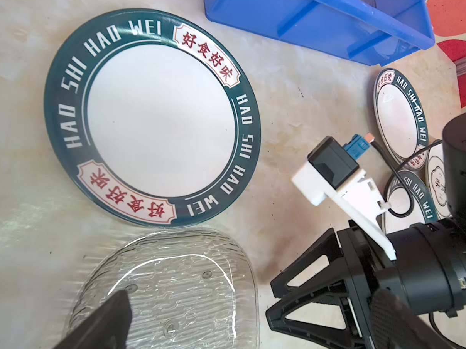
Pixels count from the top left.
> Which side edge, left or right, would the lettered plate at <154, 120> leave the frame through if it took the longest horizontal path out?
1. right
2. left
1.
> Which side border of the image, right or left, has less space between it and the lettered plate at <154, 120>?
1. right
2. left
2.
